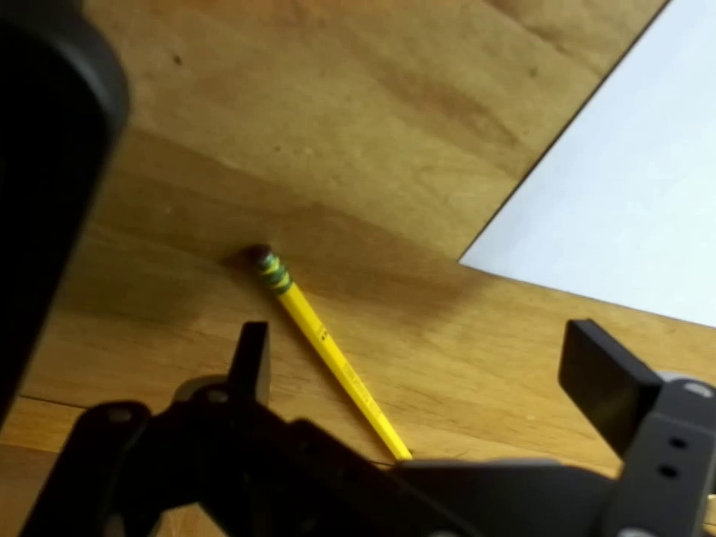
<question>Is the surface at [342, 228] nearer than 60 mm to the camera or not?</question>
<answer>No</answer>
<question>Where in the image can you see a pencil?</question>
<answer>[336, 365]</answer>
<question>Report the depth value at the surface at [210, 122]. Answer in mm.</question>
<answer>121</answer>
